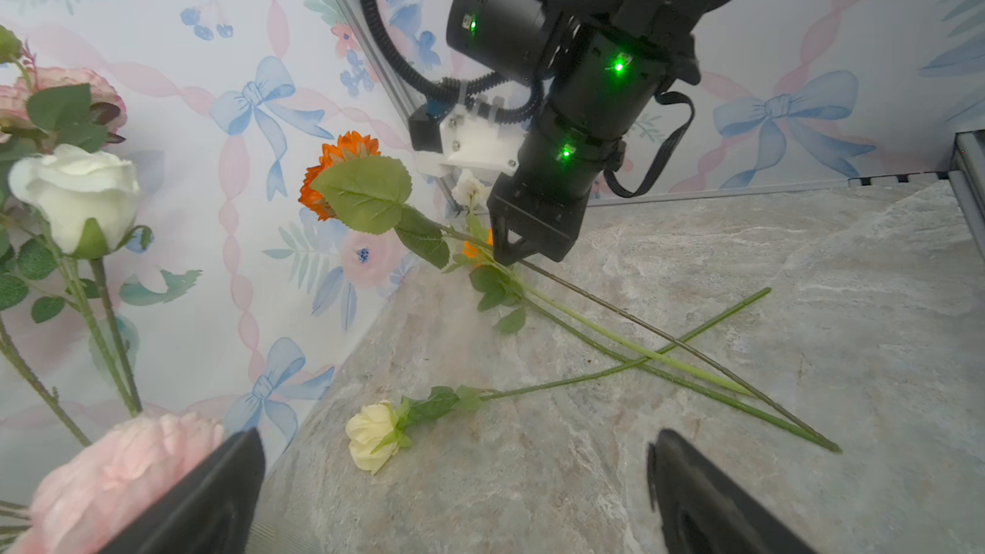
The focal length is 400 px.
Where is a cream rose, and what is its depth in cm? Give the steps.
Location: (78, 185)
Endpoints: (62, 249), (81, 150)
Size in the image = √((81 - 62)² + (249 - 150)²) = 101 px
True size ≈ 5.3 cm
Distance from the camera = focal length × true size / size in the image = 400 × 5.3 / 101 = 21.0 cm
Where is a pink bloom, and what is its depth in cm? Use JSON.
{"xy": [118, 477], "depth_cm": 14.3}
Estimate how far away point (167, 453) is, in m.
0.154
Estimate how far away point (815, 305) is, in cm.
39.1
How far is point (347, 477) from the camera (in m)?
0.503
